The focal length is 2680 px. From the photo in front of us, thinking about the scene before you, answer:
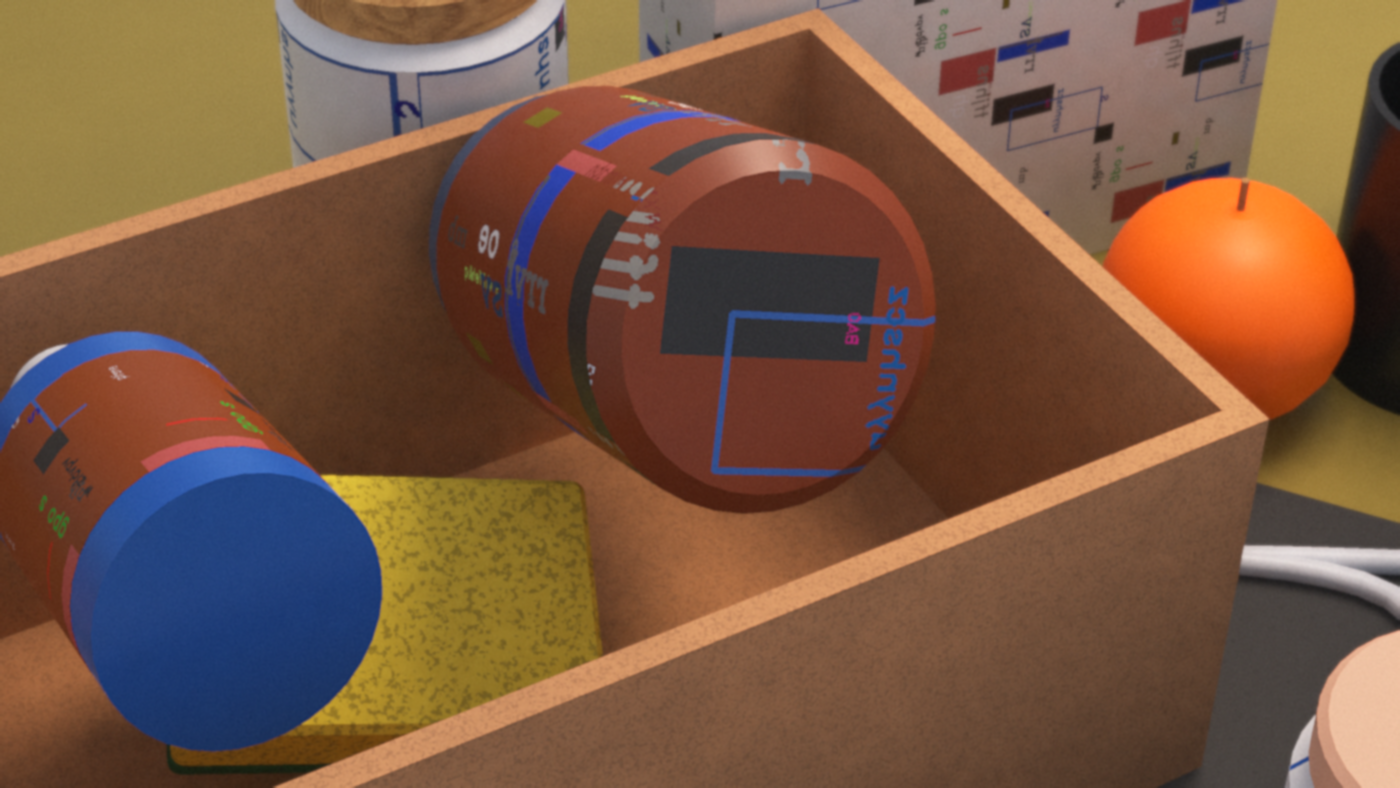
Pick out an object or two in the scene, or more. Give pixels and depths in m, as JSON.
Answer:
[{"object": "bottle", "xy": [182, 542], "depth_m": 0.545}]

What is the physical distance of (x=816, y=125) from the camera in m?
0.757

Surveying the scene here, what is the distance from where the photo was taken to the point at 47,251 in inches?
26.09

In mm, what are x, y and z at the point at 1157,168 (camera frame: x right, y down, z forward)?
(145, -72, 850)

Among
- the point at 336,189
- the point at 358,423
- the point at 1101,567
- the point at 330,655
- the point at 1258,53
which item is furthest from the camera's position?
the point at 1258,53

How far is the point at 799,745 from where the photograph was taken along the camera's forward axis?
600 mm

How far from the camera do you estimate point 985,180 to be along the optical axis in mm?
688

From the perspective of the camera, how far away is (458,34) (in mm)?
701

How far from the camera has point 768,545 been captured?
0.754 metres

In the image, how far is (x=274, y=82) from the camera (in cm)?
93.3

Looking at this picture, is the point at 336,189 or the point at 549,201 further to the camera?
the point at 336,189

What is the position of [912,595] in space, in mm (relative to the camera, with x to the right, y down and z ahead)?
(47, 44, 588)

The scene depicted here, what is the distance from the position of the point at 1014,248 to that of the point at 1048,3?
13.3cm

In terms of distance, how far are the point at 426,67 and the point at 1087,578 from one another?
22.2cm

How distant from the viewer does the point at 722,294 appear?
0.588 metres

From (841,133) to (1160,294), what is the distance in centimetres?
10.3

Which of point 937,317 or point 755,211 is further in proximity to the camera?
point 937,317

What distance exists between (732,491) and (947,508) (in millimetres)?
174
